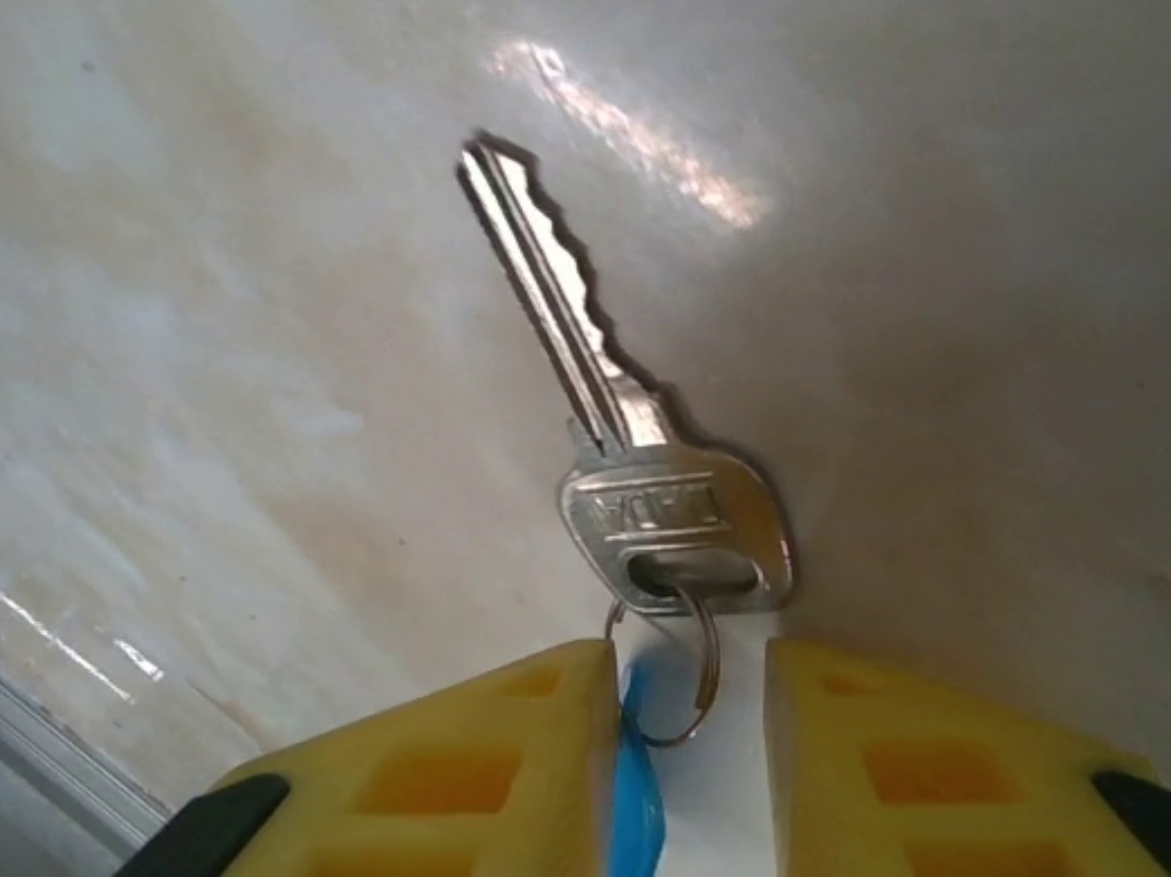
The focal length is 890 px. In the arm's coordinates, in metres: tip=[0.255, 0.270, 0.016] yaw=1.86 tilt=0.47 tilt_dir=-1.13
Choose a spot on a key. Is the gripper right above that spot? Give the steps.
Key: pixel (665, 508)
Going straight down, the gripper lands at: (717, 641)
Offset right in the picture ≈ -0.005 m
Offset up in the picture ≈ 0.018 m
Picture right, in the arm's axes = (cos(yaw), sin(yaw)) = (cos(1.86), sin(1.86)) = (-0.285, 0.958)
Picture up, in the arm's axes = (-sin(yaw), cos(yaw)) = (-0.958, -0.285)
Move = offset right × picture right + offset up × picture up = -0.005 × (-0.285, 0.958) + 0.018 × (-0.958, -0.285) = (-0.016, -0.010) m
New position = tip + move = (0.255, 0.270) + (-0.016, -0.010) = (0.239, 0.260) m
Length of the move = √((-0.016)² + (-0.010)²) = 0.019 m
Lined up (within 0.02 m)? 0.019 < 0.02, so yes
